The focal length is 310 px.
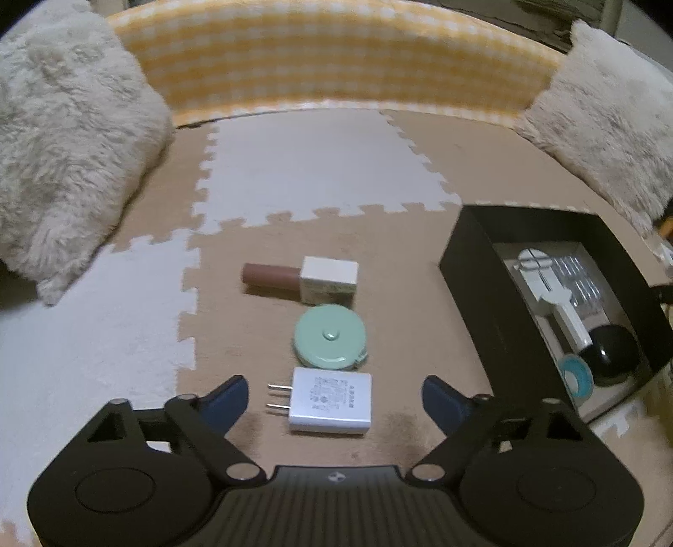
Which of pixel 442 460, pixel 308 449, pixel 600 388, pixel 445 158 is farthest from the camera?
pixel 445 158

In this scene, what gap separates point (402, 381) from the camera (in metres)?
0.207

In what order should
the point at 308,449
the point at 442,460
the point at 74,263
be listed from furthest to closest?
the point at 74,263
the point at 308,449
the point at 442,460

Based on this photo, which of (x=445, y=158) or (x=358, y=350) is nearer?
(x=358, y=350)

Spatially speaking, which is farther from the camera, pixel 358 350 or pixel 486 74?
pixel 486 74

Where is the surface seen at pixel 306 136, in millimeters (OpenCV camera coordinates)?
(-42, -240, 398)

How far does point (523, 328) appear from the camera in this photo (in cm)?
16.6

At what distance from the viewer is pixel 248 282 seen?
229mm

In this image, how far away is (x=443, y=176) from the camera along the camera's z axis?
0.363 m

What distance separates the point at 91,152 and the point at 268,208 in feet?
0.662

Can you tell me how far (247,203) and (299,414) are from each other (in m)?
0.227

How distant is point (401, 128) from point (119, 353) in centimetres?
48.9

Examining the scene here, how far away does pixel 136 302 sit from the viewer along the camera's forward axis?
0.227 metres

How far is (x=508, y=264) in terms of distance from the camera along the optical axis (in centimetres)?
27.0

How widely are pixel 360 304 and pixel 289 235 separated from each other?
3.78 inches

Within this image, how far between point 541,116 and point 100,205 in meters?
0.753

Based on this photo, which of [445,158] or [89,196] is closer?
[89,196]

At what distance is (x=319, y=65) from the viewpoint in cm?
39.0

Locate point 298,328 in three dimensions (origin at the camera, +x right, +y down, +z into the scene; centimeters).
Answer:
(-2.5, 1.5, 21.2)

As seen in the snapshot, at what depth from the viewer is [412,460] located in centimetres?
17.6

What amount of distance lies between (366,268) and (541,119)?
0.568 metres

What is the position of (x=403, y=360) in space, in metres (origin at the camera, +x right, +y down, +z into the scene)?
(0.047, 0.038, 0.216)

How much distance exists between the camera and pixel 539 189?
382 mm
